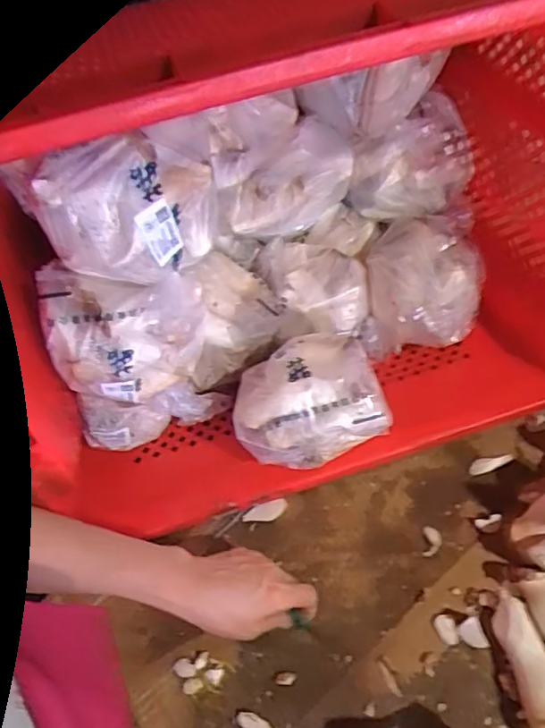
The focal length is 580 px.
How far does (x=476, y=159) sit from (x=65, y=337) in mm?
477

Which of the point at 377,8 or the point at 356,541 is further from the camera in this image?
the point at 356,541

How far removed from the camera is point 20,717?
27.2 centimetres

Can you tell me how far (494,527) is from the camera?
584 millimetres

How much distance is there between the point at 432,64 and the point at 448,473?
1.342ft

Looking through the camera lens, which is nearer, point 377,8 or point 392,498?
point 377,8

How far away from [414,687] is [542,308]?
0.388 m

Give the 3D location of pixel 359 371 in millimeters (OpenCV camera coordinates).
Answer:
(87, 8, 582)

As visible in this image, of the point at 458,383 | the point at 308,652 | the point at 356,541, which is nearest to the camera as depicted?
the point at 308,652

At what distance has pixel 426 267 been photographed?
0.620 m

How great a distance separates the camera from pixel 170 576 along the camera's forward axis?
1.570 feet

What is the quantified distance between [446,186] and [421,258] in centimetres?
8.6

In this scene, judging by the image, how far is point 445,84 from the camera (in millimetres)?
654

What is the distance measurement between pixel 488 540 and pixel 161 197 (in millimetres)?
448

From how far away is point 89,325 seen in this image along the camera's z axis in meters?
0.497

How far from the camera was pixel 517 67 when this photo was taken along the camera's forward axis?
1.956 ft

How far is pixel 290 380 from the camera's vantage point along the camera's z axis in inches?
22.15

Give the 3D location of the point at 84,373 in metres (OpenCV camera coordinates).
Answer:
(-0.166, 0.008, 0.514)

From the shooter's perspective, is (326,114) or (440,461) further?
(440,461)

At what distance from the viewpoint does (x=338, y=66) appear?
1.083 ft

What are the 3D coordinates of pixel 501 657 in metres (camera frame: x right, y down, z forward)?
(0.206, 0.263, 0.524)

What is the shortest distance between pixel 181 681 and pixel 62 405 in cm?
27.7

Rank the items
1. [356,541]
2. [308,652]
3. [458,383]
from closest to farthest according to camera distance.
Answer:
[308,652] → [356,541] → [458,383]
